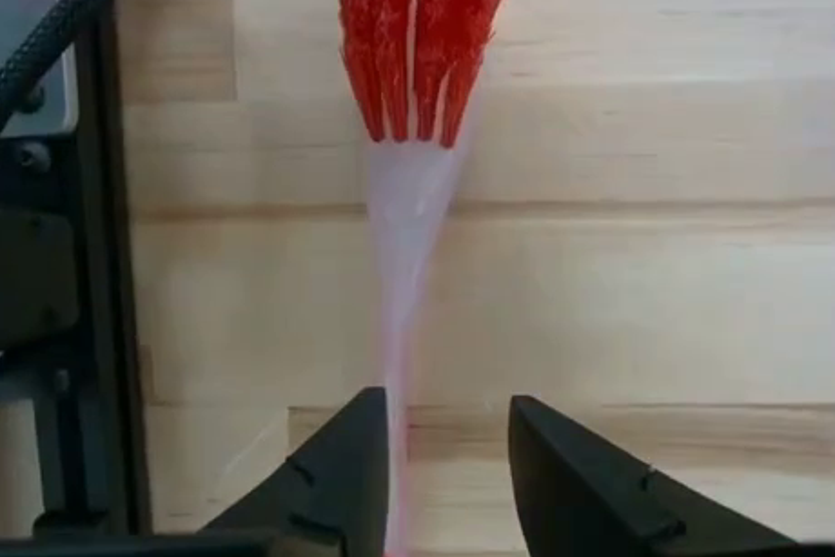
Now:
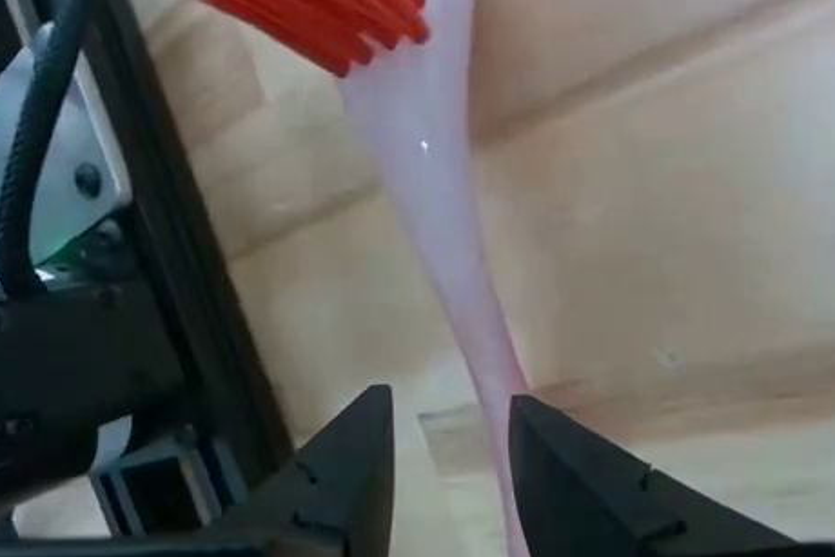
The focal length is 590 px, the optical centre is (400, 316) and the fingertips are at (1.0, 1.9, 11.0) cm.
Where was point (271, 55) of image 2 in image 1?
[272, 68]
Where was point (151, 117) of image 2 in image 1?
[104, 57]
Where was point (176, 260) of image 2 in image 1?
[92, 206]
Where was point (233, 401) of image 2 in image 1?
[111, 358]
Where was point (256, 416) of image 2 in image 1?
[124, 376]
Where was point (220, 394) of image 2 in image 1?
[104, 348]
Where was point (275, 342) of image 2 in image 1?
[158, 309]
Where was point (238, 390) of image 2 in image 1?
[111, 348]
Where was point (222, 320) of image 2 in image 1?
[117, 276]
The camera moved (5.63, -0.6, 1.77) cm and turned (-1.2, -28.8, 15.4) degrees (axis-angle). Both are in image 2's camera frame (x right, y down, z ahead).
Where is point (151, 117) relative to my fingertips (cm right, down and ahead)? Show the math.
Same point in image 1: (104, 57)
Lens distortion: small
Without the rotation = (104, 57) rotated by (1.2, 28.8, -15.4) degrees = (367, 117)
Disparity in x = 367 - 151 = 216 px
Pixels from centre = 367 - 400 = -33 px
Depth = (focal length * move right - pixels from centre * move ahead) / disparity = (590 * 5.63 - (-33) * 1.77) / 216 = (3321.7 - (-58.41)) / 216 = 3380.11 / 216 = 15.6 cm
Right of the camera = (x - centre x) * depth / focal length = (151 - 400) * 15.6 / 590 = -6.6 cm
Down from the camera = (y - centre y) * depth / focal length = (117 - 316) * 15.6 / 590 = -5.3 cm
Offset = (right, down, depth) - fingertips = (-6.6, -5.3, 15.6) - (1.0, 1.9, 11.0) = (-7.6, -7.2, 4.6) cm
Between the fingers? no
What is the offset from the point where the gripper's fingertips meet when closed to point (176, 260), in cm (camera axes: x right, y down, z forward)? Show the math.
Same point in image 1: (92, 206)
Lens distortion: small
Without the rotation = (92, 206) rotated by (1.2, 28.8, -15.4) degrees = (392, 246)
Disparity in x = 392 - 176 = 216 px
Pixels from centre = 392 - 400 = -8 px
Depth = (focal length * move right - pixels from centre * move ahead) / disparity = (590 * 5.63 - (-8) * 1.77) / 216 = (3321.7 - (-14.16)) / 216 = 3335.86 / 216 = 15.4 cm
Right of the camera = (x - centre x) * depth / focal length = (176 - 400) * 15.4 / 590 = -5.8 cm
Down from the camera = (y - centre y) * depth / focal length = (260 - 316) * 15.4 / 590 = -1.5 cm
Offset = (right, down, depth) - fingertips = (-5.8, -1.5, 15.4) - (1.0, 1.9, 11.0) = (-6.8, -3.4, 4.4) cm
Between the fingers? no
